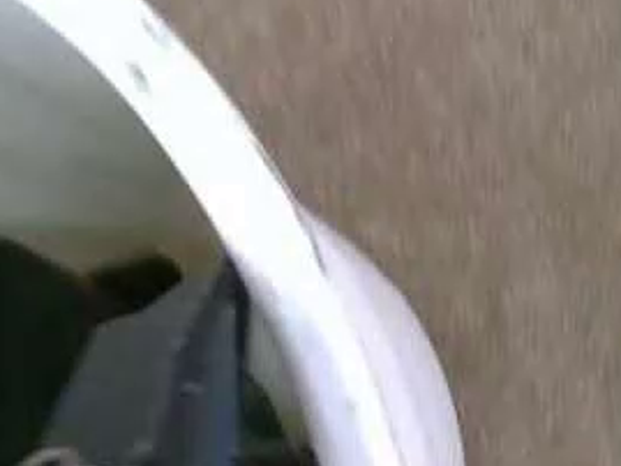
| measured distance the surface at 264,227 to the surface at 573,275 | 262 millimetres |
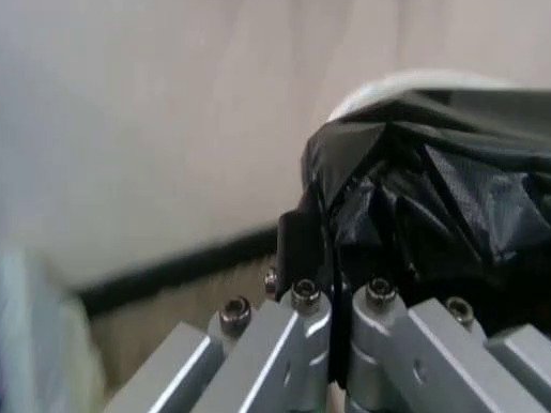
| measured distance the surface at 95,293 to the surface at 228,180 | 218 millimetres |
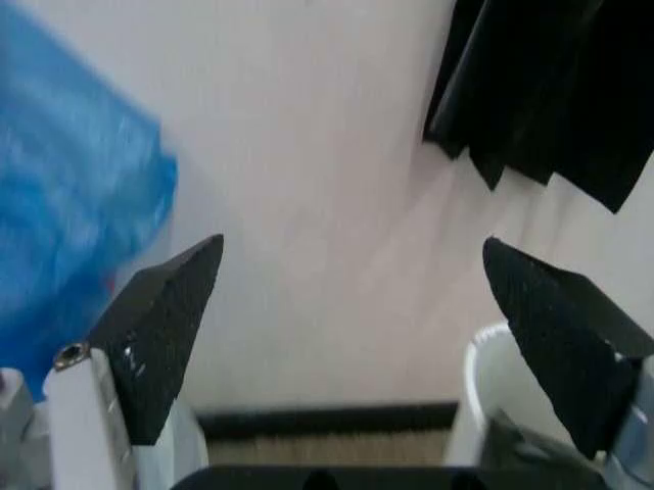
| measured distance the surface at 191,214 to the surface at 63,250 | 161 millimetres |
